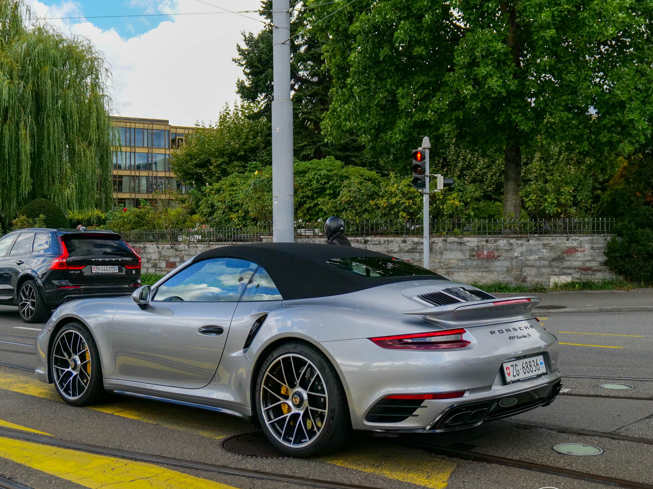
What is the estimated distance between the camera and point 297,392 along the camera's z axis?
181 inches

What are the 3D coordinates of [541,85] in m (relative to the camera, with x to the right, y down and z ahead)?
(5.21, -3.87, 18.30)

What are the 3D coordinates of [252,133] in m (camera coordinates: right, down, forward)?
(-4.37, -6.56, 43.90)

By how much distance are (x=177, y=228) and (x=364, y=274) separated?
64.1 ft

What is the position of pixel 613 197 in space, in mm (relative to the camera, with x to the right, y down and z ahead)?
(7464, -1232, 19675)

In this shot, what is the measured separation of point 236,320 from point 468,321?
61.5 inches

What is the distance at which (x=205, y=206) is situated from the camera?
2973cm

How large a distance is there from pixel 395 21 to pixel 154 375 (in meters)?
15.2

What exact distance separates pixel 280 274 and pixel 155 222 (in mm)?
20924

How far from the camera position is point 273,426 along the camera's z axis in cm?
474

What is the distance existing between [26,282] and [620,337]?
9.77 meters

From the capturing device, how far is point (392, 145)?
2071 centimetres

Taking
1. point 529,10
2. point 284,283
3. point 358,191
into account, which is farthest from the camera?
point 358,191

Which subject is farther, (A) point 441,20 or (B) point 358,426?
(A) point 441,20

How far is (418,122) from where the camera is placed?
1976cm

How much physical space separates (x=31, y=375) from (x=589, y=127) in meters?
15.0

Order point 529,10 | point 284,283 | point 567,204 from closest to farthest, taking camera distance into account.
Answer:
point 284,283
point 529,10
point 567,204

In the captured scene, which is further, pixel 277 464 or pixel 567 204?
pixel 567 204

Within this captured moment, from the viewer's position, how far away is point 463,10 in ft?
60.0

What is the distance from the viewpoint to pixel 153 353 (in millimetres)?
5490

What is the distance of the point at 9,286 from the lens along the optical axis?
13312 mm

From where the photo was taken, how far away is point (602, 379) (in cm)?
731

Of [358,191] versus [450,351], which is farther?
[358,191]
